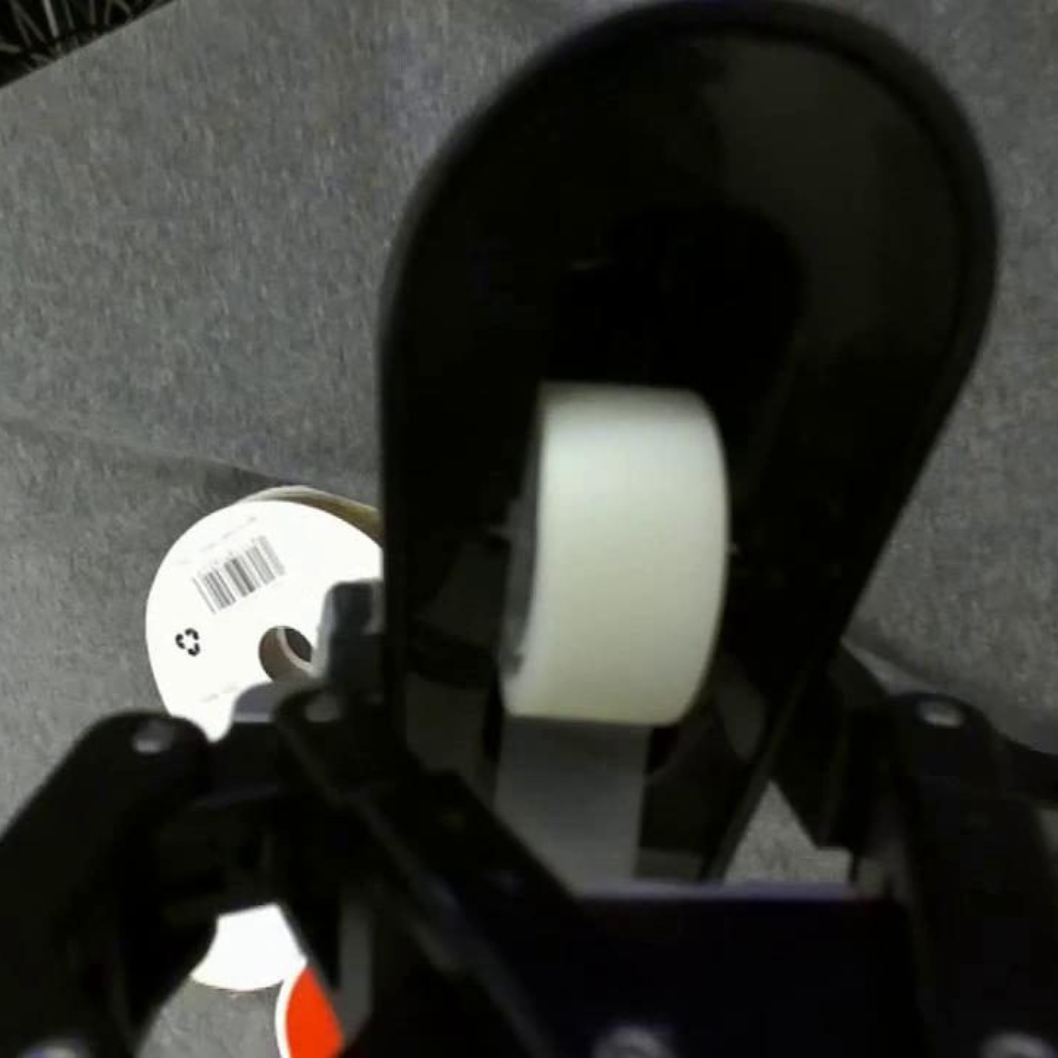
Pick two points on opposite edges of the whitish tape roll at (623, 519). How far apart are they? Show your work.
Real span ≈ 4.0 cm
Edge pixels: (601, 721), (638, 388)
Apparent span = √((638 - 601)² + (721 - 388)²) = 335 px
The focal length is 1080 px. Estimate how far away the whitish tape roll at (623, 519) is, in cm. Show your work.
Depth = focal length · real span / apparent span = 1080 · 4.0 / 335 = 12.9 cm
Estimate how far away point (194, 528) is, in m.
0.340
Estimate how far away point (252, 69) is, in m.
0.320
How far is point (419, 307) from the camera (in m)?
0.116
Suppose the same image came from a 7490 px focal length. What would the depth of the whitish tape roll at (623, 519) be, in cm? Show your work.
Depth = focal length · real span / apparent span = 7490 · 4.0 / 335 = 89.4 cm
